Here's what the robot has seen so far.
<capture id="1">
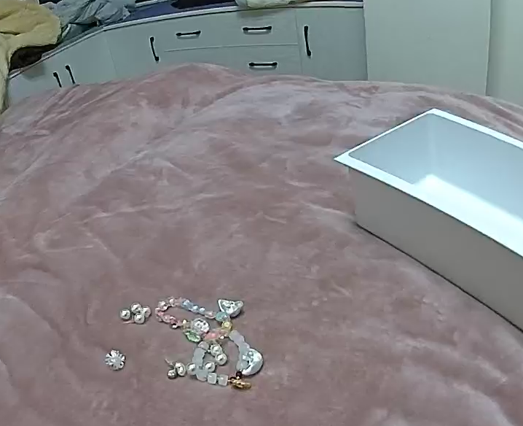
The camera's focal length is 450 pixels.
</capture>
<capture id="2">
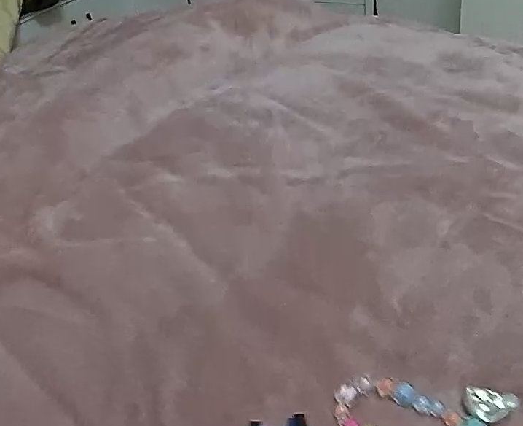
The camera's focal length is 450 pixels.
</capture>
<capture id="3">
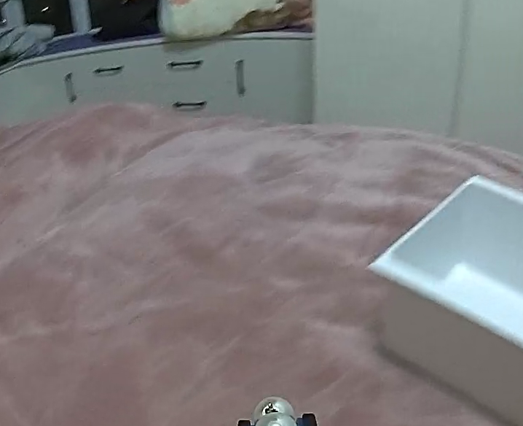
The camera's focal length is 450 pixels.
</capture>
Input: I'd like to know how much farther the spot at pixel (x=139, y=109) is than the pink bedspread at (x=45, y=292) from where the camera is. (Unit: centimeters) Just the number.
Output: 38.1
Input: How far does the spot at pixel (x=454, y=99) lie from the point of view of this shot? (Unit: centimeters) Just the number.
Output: 110.9
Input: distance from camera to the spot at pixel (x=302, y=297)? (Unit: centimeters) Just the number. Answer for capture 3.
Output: 40.2
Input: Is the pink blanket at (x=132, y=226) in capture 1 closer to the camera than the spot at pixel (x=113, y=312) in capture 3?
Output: No.
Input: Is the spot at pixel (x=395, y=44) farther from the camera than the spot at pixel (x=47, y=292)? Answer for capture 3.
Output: Yes.
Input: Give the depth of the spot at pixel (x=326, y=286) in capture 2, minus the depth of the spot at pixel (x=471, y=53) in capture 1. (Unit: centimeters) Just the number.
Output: -92.8
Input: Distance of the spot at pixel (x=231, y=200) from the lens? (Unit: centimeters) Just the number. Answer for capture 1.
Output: 60.2
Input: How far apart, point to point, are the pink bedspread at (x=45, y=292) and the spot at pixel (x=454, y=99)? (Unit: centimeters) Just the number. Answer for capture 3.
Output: 108.4
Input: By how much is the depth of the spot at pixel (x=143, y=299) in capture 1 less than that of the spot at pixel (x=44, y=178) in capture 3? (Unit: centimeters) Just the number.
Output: 9.5
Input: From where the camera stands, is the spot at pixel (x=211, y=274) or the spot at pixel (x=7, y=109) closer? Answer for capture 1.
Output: spot at pixel (x=211, y=274)
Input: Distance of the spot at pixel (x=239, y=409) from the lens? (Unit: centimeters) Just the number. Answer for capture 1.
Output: 35.4
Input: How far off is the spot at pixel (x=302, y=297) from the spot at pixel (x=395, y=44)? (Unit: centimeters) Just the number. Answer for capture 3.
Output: 91.7
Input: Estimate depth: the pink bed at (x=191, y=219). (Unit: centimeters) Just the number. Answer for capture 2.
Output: 29.4
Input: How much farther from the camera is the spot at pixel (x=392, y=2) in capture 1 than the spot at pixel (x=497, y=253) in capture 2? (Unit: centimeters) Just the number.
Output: 94.4
